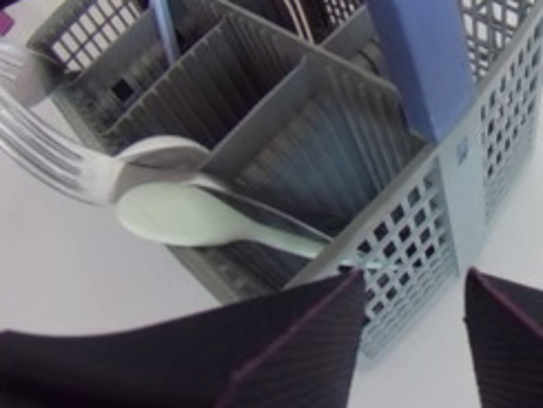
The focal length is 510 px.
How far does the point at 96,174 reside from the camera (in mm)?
149

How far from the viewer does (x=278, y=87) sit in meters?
0.17

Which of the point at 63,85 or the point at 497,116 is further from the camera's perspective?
the point at 63,85

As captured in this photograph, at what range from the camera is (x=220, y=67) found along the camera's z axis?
0.21m

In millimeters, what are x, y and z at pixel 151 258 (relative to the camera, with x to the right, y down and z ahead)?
(-73, 33, 297)

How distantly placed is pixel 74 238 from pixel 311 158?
218mm

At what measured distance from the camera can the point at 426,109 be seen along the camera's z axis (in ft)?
0.39

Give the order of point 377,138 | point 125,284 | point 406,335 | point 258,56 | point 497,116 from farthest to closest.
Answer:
point 125,284
point 406,335
point 258,56
point 377,138
point 497,116

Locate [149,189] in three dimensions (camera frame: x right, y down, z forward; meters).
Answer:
(-0.036, -0.004, 0.145)

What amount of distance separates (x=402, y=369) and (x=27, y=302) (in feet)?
0.84

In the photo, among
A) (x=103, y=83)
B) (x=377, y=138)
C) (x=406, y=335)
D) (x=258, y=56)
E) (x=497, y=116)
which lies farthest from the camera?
(x=103, y=83)

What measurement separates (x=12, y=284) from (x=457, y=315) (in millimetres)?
307

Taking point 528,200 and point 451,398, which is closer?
point 451,398

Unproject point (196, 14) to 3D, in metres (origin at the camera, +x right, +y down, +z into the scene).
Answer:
(-0.039, -0.087, 0.226)

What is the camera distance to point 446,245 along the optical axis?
17.1 centimetres

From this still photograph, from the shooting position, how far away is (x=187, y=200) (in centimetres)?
14.4

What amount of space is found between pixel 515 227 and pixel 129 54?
0.21 metres

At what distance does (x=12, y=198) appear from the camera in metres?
0.38

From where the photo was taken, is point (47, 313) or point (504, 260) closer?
point (504, 260)

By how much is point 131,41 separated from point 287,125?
4.41 inches

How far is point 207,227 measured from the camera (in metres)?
0.14

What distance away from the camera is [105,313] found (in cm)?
29.3

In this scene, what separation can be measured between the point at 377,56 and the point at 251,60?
5.7cm
